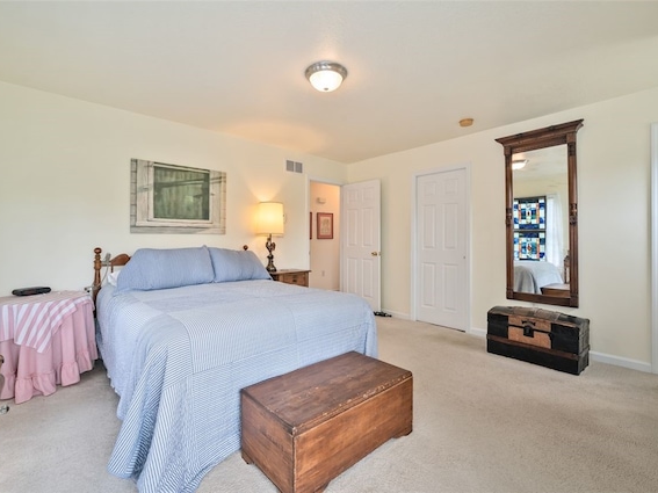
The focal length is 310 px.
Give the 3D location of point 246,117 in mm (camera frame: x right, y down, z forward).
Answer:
(-875, -1363, 3297)

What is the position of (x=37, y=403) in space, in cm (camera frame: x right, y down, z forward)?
(-202, 108, 211)

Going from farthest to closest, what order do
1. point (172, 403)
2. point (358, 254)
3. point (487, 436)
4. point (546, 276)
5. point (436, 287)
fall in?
1. point (358, 254)
2. point (436, 287)
3. point (546, 276)
4. point (487, 436)
5. point (172, 403)

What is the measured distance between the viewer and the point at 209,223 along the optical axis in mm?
3688

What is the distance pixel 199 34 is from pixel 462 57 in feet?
5.89

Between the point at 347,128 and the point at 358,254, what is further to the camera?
the point at 358,254

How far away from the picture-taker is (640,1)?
5.91 ft

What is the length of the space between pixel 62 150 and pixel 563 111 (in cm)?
486

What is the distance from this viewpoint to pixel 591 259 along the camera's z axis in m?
3.15

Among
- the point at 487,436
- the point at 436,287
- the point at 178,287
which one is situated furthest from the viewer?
the point at 436,287

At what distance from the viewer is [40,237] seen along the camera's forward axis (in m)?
2.66

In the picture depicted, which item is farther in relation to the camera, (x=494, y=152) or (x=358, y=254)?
(x=358, y=254)

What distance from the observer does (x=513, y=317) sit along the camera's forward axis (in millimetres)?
3093

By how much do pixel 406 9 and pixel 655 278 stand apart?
9.99 ft

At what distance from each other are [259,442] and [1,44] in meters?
3.00

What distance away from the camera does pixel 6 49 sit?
6.84 feet

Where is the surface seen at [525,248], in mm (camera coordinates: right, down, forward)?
(2155, 25, 3535)

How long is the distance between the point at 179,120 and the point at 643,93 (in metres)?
4.44

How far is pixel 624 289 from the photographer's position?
9.73 ft

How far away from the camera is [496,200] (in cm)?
376

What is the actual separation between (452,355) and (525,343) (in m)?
0.66

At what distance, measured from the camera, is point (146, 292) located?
2.45 meters

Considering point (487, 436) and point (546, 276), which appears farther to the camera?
point (546, 276)
